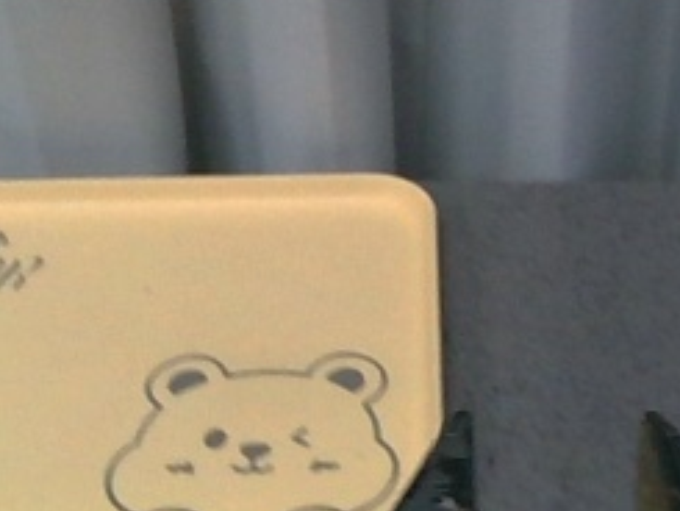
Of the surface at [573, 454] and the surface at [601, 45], the surface at [573, 454] is lower.
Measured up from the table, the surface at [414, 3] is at 0.088 meters.
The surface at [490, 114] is 0.029 meters above the table.
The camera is 0.305 meters above the table.
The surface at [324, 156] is 0.016 meters above the table.
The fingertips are 0.233 meters off the table.
